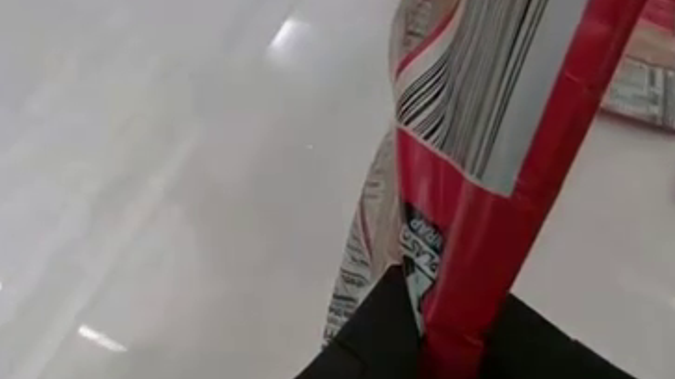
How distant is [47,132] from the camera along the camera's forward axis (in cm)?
27.1

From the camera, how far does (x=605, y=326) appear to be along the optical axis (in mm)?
322

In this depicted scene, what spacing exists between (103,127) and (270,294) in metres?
0.107

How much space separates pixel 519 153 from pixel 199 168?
0.228 m

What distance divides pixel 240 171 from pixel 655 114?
0.859ft

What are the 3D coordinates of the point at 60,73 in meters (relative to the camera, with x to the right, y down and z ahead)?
(-0.125, -0.053, 0.280)

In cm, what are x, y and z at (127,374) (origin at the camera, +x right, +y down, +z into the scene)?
(-8.6, 7.6, 25.2)

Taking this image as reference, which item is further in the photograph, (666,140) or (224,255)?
(666,140)

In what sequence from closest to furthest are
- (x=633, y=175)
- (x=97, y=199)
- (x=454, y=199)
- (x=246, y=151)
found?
(x=454, y=199), (x=97, y=199), (x=246, y=151), (x=633, y=175)

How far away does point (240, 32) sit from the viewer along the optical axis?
311 millimetres

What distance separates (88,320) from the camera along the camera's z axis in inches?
10.00

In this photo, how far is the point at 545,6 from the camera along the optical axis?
0.239 feet

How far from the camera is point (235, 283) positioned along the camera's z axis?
27.5cm

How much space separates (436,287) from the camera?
0.267 feet

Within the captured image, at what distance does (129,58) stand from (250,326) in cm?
13.8

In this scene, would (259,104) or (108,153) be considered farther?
(259,104)

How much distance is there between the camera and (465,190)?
0.080 metres

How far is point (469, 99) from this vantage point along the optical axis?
8.5cm

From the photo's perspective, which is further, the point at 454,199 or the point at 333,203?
the point at 333,203

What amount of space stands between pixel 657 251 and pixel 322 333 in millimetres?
210

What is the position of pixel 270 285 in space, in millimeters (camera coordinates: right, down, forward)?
(-30, 44, 278)

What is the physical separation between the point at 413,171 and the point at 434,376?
35mm

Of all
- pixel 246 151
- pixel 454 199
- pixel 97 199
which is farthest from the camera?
pixel 246 151
